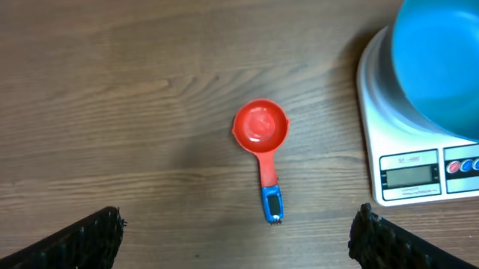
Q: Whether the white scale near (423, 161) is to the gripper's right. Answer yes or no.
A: Yes.
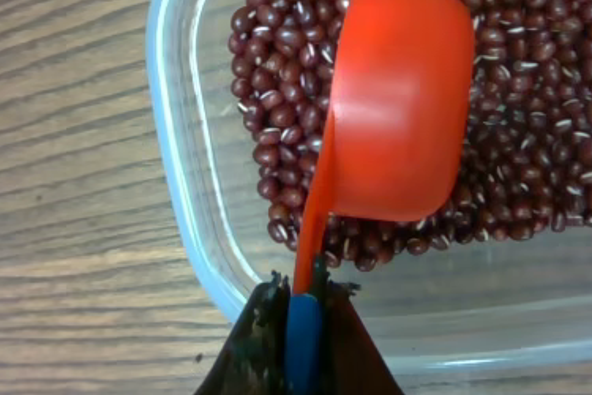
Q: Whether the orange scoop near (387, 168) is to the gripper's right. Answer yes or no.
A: Yes.
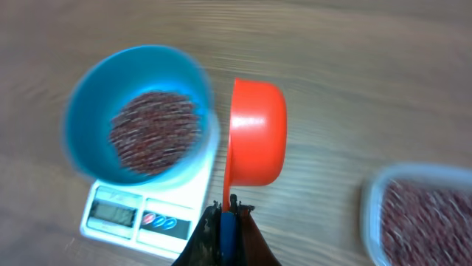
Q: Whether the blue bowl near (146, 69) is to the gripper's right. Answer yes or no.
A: No.
